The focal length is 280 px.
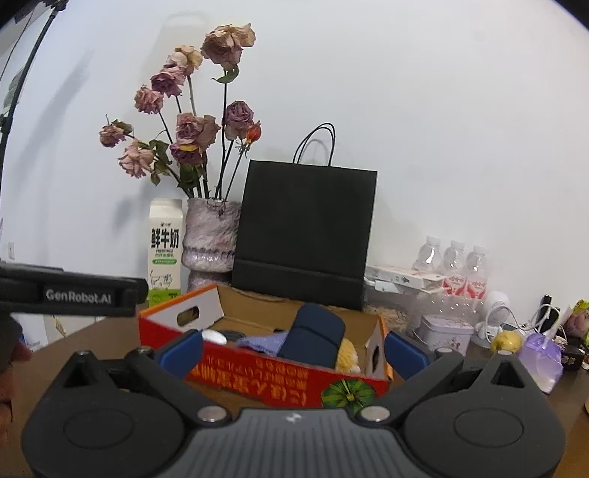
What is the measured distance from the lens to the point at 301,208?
0.518 m

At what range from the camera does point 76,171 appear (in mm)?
747

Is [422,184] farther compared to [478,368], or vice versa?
[422,184]

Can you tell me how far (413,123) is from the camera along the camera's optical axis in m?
0.577

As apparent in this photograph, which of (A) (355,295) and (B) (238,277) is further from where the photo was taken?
(B) (238,277)

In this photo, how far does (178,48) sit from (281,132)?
313mm

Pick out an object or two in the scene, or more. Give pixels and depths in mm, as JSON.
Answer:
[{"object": "small tin", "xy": [445, 334], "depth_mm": 454}, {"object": "yellow-green fruit", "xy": [505, 341], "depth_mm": 400}]

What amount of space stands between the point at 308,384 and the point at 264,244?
312mm

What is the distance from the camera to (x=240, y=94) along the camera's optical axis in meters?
0.641

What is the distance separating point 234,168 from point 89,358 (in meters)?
0.620

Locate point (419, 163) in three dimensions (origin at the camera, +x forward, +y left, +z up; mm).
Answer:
(581, -285, 181)

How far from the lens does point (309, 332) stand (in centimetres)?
33.0

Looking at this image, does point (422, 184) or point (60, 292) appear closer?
point (60, 292)

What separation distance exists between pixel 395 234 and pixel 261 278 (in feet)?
1.027

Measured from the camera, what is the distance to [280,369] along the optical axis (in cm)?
27.3

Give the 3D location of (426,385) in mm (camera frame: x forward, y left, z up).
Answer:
(62, -36, -39)

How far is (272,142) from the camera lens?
634 mm

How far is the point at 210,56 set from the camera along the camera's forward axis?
0.354 metres
